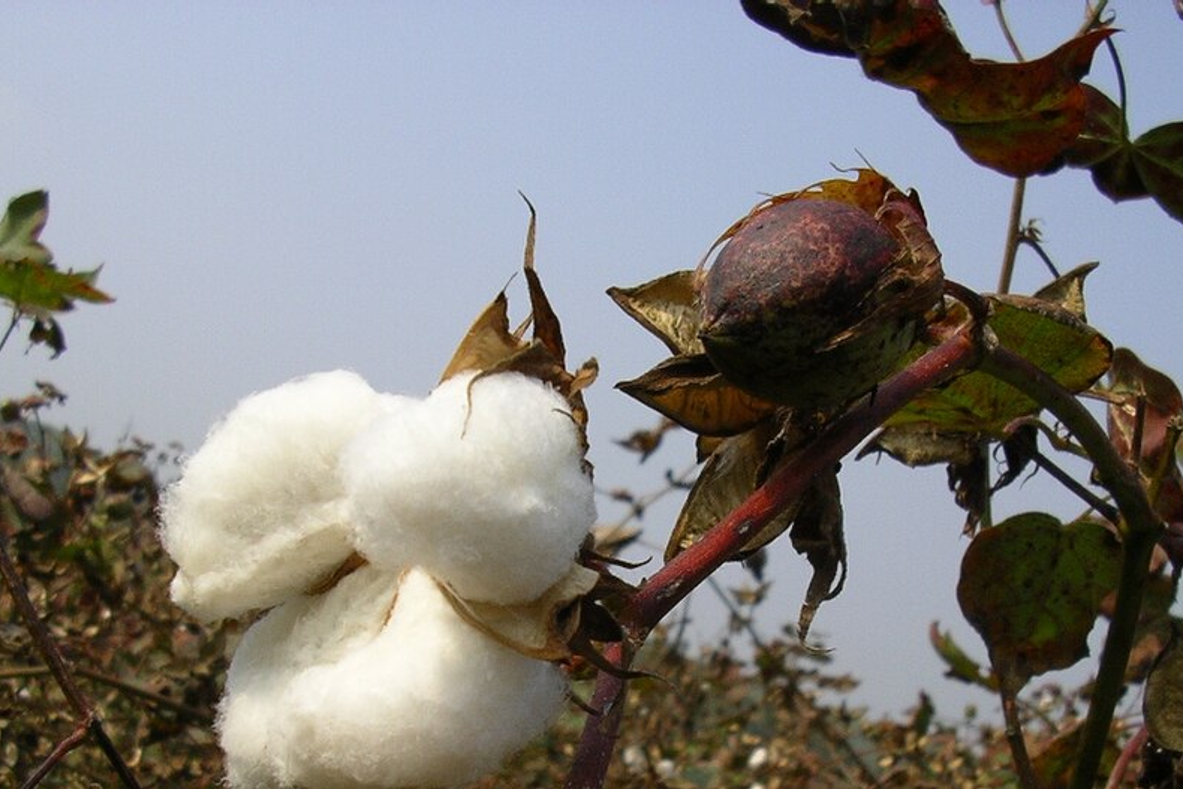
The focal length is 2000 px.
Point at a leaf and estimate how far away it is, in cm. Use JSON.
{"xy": [1032, 343], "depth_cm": 37.8}
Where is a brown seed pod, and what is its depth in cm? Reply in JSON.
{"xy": [819, 297], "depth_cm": 30.0}
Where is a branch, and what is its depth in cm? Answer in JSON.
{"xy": [26, 604], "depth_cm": 45.2}
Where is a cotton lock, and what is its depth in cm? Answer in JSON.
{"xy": [379, 574], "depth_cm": 33.0}
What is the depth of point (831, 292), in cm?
30.0
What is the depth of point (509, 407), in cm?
30.5
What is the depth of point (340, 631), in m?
0.327
